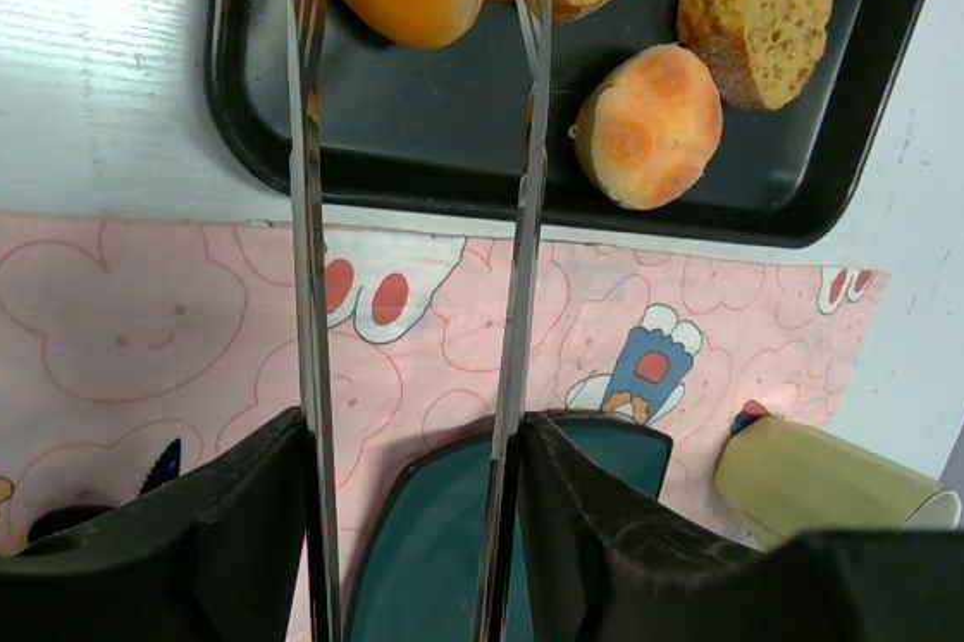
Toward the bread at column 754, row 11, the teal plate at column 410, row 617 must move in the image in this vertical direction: up.
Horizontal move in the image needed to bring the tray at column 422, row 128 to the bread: right.
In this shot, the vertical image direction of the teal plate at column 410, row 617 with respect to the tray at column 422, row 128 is down.
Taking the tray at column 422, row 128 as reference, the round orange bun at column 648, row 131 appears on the right side in the photo.
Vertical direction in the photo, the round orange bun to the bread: up.
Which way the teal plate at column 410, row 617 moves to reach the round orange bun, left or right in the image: right.
